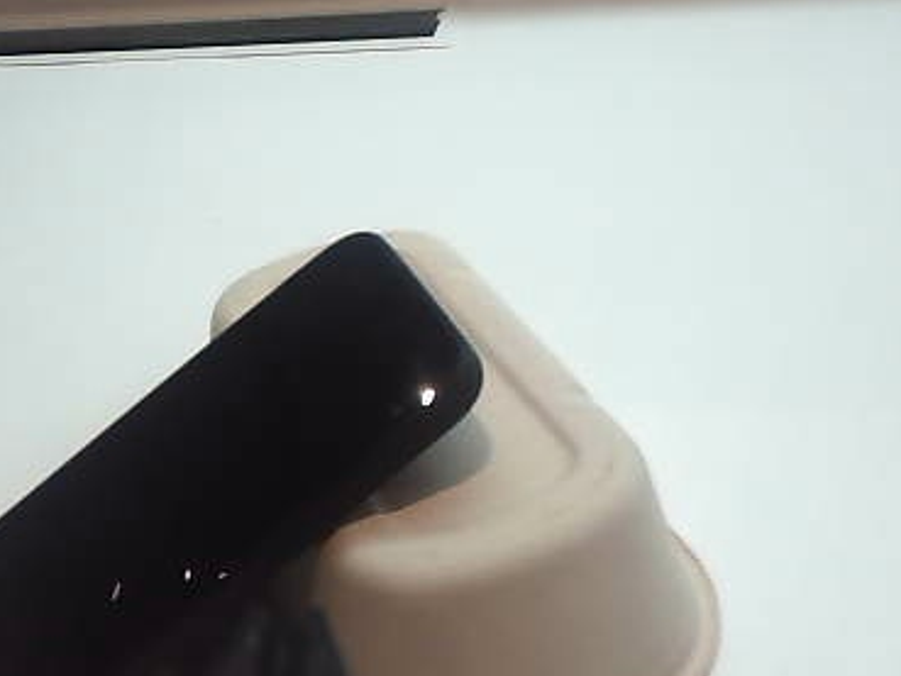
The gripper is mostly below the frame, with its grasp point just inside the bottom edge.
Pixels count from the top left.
| the phone at (67, 635) sideways distance from gripper | 6.9 centimeters to the left. |
| axial distance tip to the phone at (67, 635) | 10.6 centimeters. |
